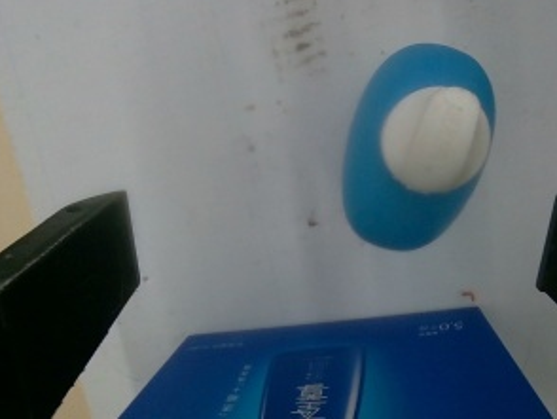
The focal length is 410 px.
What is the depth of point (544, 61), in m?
0.287
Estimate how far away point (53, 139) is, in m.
0.348
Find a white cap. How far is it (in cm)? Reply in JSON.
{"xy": [436, 129], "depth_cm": 11.9}
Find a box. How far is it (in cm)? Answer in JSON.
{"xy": [419, 366], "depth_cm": 25.8}
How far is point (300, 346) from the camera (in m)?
0.309
